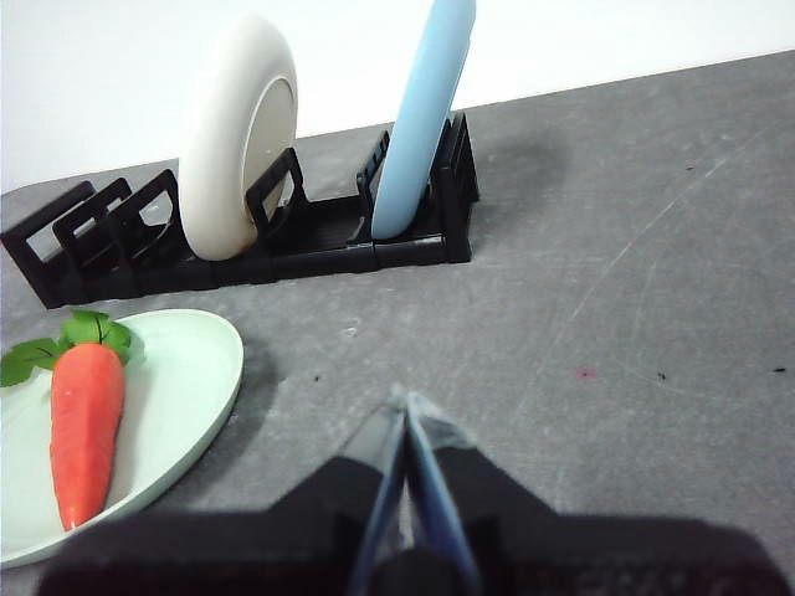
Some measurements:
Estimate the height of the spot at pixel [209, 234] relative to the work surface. roughly 6.0 centimetres
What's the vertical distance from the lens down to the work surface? roughly 21.6 centimetres
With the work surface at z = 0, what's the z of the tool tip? roughly 12.2 centimetres
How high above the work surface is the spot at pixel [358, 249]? roughly 1.8 centimetres
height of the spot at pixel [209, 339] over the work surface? roughly 1.6 centimetres
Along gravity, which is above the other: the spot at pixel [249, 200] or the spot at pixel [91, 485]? the spot at pixel [249, 200]
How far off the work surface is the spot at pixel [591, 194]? roughly 0.0 centimetres
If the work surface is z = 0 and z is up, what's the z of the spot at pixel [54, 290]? roughly 1.7 centimetres
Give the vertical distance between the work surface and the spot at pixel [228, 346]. roughly 1.8 centimetres
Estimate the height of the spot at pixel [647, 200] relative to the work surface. roughly 0.0 centimetres
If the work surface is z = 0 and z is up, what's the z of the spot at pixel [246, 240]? roughly 3.4 centimetres
